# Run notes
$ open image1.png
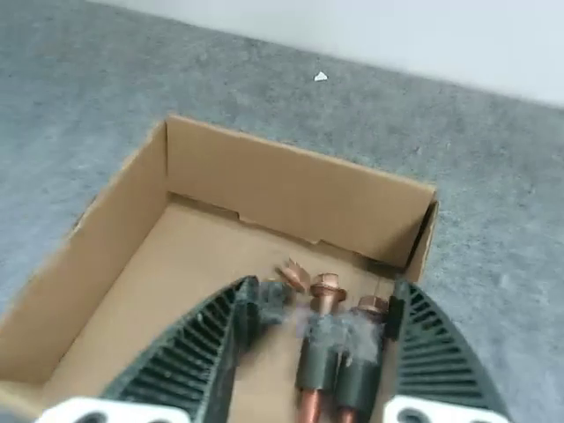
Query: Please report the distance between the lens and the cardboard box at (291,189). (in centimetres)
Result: 21.4 cm
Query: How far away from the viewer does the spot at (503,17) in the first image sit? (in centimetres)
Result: 26.7 cm
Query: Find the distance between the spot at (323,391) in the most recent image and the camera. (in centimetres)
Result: 17.8 cm
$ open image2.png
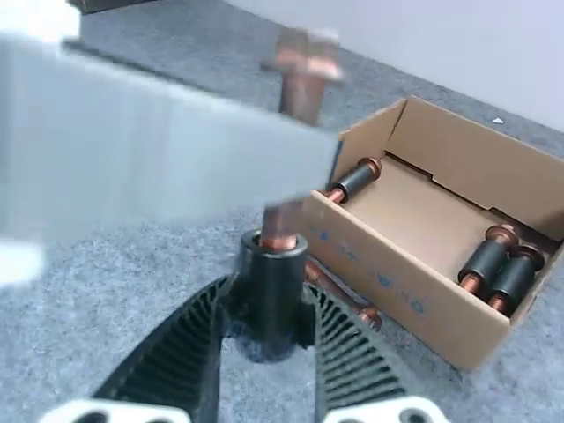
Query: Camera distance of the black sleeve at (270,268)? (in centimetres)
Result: 10.1 cm
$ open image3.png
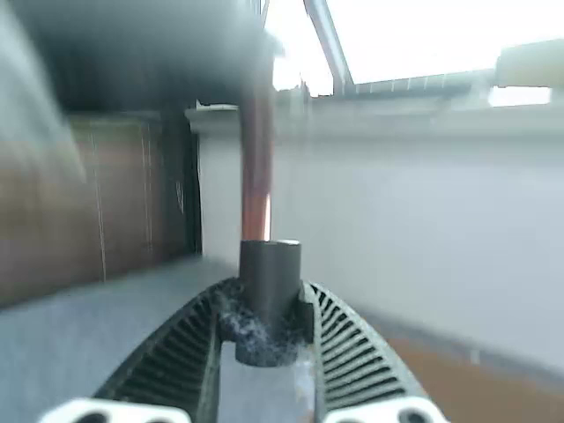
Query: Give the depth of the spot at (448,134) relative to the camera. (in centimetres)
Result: 46.4 cm
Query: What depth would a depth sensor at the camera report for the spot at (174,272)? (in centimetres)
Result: 72.6 cm
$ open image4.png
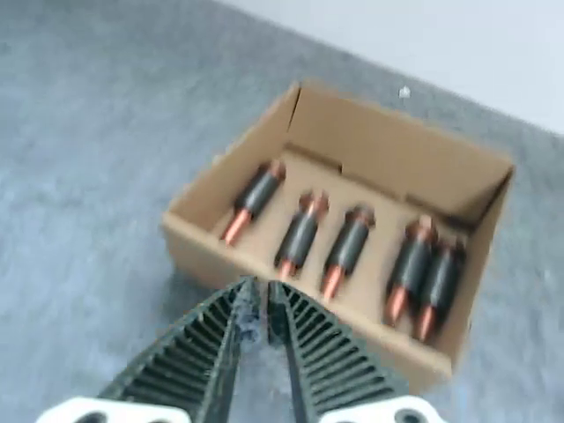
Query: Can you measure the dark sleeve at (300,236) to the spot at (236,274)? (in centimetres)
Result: 5.5 cm
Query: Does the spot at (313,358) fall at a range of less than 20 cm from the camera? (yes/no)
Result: Yes
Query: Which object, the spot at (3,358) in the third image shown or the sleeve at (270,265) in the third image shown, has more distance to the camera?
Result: The spot at (3,358) in the third image shown
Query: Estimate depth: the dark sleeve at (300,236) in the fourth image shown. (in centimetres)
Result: 23.8 cm
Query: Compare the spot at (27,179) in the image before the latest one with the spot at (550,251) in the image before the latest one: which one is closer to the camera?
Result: The spot at (550,251) in the image before the latest one
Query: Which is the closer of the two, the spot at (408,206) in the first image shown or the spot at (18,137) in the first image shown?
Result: The spot at (408,206) in the first image shown
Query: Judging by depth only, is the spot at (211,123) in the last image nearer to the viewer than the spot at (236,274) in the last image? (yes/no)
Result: No
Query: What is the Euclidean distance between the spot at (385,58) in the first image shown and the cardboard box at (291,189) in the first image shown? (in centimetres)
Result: 17.5 cm
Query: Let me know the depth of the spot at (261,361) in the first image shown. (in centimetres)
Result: 19.6 cm
